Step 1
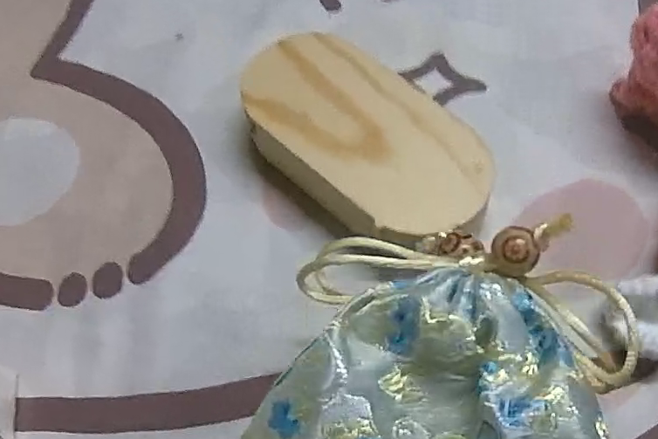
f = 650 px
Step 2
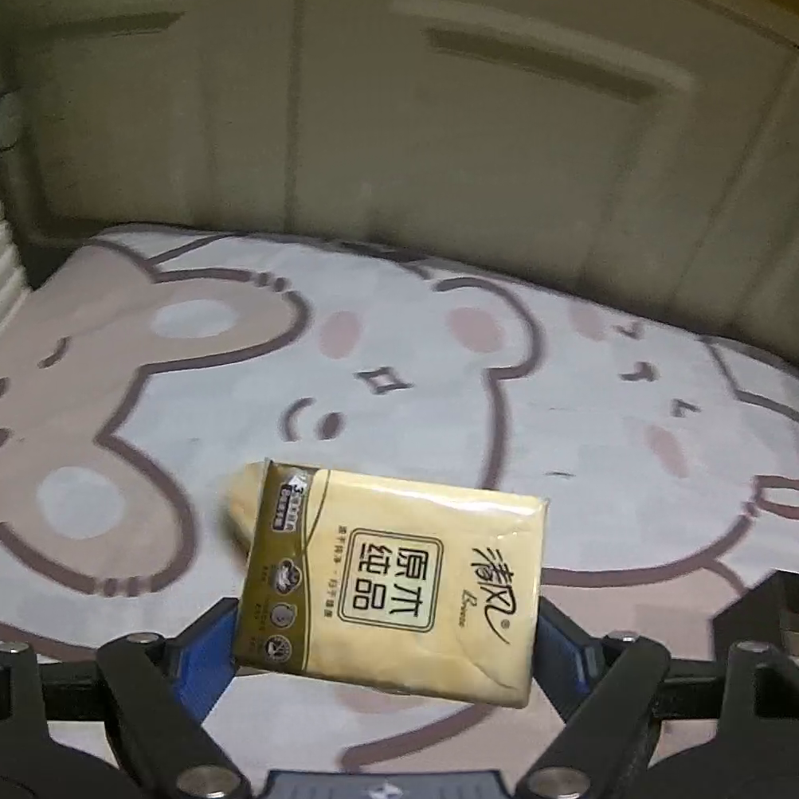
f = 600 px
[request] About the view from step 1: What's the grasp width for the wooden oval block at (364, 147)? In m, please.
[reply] My estimate is 0.048 meters.
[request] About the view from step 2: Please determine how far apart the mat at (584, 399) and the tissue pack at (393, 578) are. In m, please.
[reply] Best guess: 0.337 meters.
